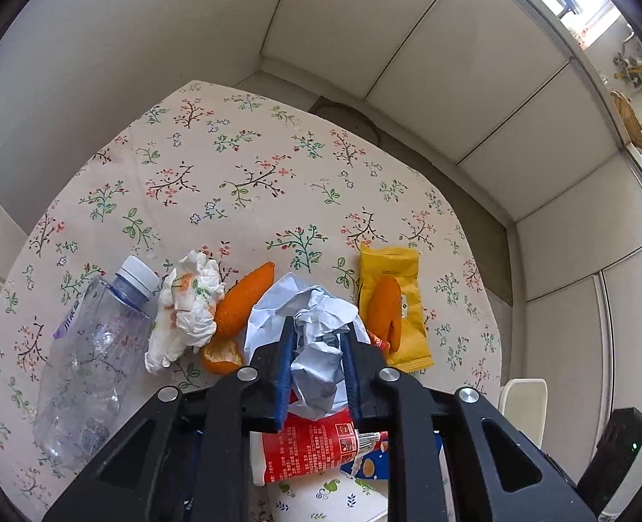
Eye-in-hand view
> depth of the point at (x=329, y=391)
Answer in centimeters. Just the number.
9.7
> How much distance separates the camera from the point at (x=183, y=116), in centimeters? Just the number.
24.8
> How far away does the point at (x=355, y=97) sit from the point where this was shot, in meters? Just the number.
0.758
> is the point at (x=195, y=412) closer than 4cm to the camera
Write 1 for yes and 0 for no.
0
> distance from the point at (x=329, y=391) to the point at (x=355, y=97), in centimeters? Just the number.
90.6
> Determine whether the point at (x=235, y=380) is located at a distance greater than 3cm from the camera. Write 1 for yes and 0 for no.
1
